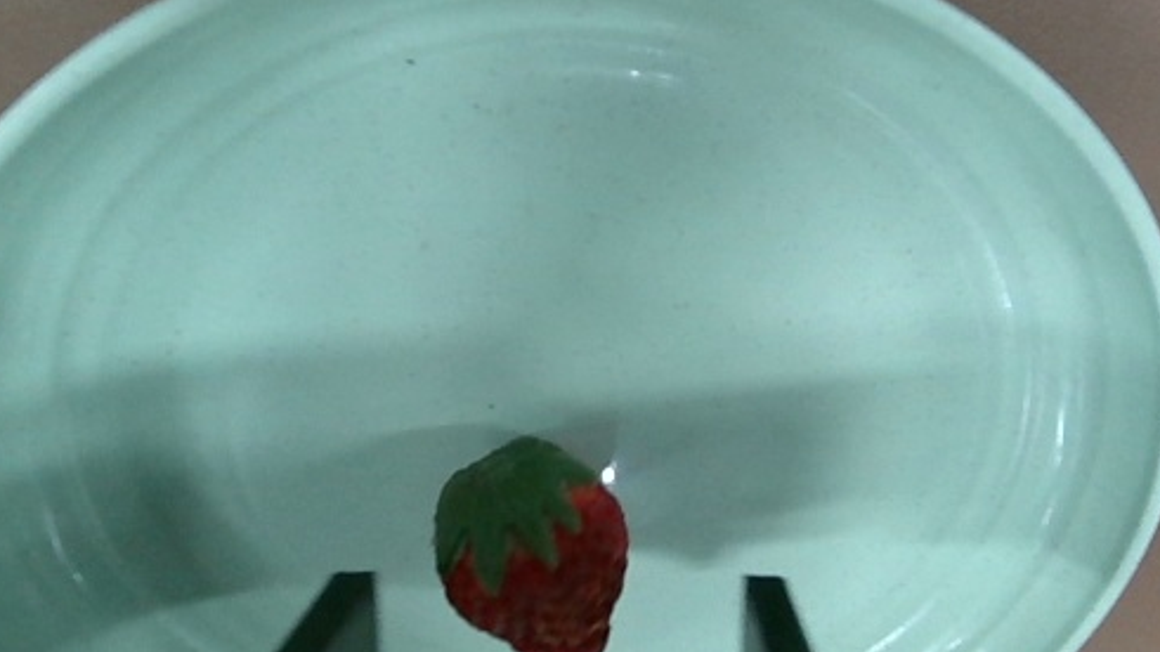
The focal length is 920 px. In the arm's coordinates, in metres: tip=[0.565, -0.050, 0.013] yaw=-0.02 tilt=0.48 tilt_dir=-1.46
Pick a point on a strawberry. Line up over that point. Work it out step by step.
Strawberry: pixel (532, 542)
Going straight down, the gripper lands at: (559, 616)
Gap right in the image: about -0.002 m
Gap up in the image: about 0.025 m
Image right, in the arm's axes = (cos(yaw), sin(yaw)) = (cos(-0.02), sin(-0.02)) = (1.000, -0.020)
Image up, in the arm's axes = (-sin(yaw), cos(yaw)) = (0.020, 1.000)
Move = gap right * image right + gap up * image up = -0.002 * (1.000, -0.020) + 0.025 * (0.020, 1.000) = (-0.002, 0.025) m
New position = tip + move = (0.565, -0.050) + (-0.002, 0.025) = (0.563, -0.025) m
Length of the move = sqrt((-0.002)^2 + 0.025^2) = 0.025 m
Already lined up (within 0.02 m)? 0.025 >= 0.02, so no
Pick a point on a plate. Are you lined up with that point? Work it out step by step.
Plate: pixel (674, 194)
Going straight down, the gripper lands at: (559, 616)
Gap right in the image: about 0.023 m
Gap up in the image: about 0.074 m
Image right, in the arm's axes = (cos(yaw), sin(yaw)) = (cos(-0.02), sin(-0.02)) = (1.000, -0.020)
Image up, in the arm's axes = (-sin(yaw), cos(yaw)) = (0.020, 1.000)
Move = gap right * image right + gap up * image up = 0.023 * (1.000, -0.020) + 0.074 * (0.020, 1.000) = (0.024, 0.074) m
New position = tip + move = (0.565, -0.050) + (0.024, 0.074) = (0.589, 0.024) m
Length of the move = sqrt(0.024^2 + 0.074^2) = 0.078 m
Lined up (within 0.02 m)? 0.078 >= 0.02, so no
